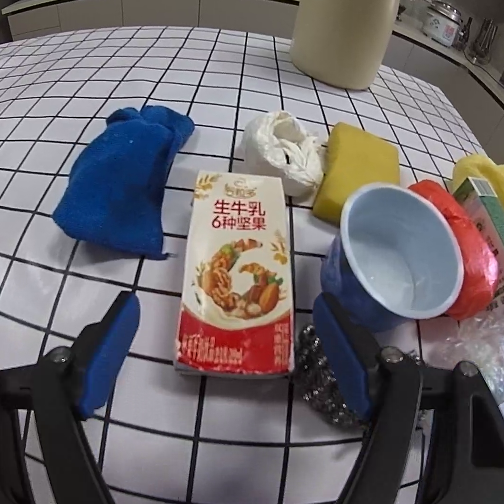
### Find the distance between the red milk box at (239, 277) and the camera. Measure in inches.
5.1

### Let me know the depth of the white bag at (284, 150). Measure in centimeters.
20.3

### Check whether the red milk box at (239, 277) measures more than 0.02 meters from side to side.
yes

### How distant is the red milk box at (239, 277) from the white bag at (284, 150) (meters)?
0.112

